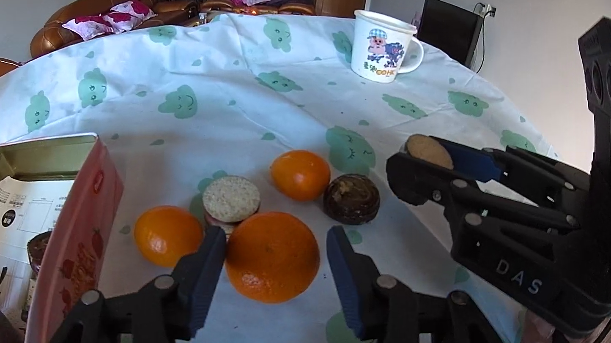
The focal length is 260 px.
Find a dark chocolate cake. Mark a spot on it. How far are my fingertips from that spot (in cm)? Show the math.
Where the fingertips would meet: at (276, 235), depth: about 13.1 cm
Dark chocolate cake: at (351, 198), depth: about 15.8 cm
Ahead = object depth - fingertip depth = 15.8 - 13.1 = 2.7 cm
Right of the fingertips: about 4.7 cm
Down from the fingertips: about -1.5 cm
Total distance = sqrt(ahead^2 + right^2 + down^2) = sqrt(2.7^2 + 4.7^2 + (-1.5)^2) = 5.6 cm
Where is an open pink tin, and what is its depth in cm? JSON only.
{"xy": [72, 246], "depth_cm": 9.9}
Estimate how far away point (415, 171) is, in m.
0.12
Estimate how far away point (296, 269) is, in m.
0.11
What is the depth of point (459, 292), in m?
0.06
